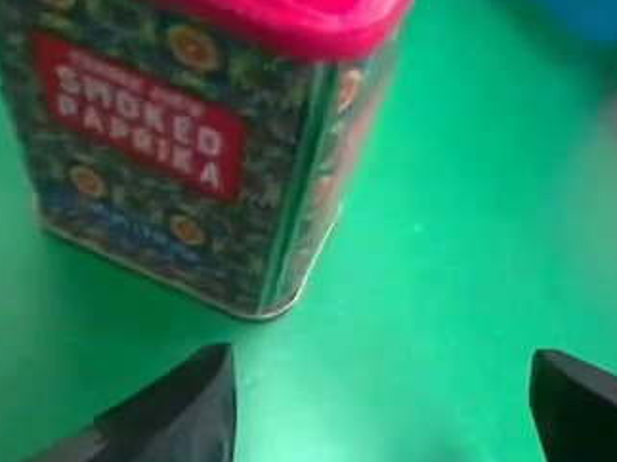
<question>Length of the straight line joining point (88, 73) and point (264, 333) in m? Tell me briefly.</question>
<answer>0.07 metres or so.</answer>
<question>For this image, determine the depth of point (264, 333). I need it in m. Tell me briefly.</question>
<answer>0.14 metres from the camera.</answer>
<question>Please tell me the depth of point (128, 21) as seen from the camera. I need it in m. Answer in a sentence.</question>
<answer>I'd say 0.09 metres.</answer>
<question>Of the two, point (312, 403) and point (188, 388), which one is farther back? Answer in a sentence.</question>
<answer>That would be point (312, 403).</answer>
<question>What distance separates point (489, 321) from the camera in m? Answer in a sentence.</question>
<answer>That's 0.15 metres.</answer>
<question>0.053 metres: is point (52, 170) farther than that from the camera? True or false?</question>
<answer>True</answer>
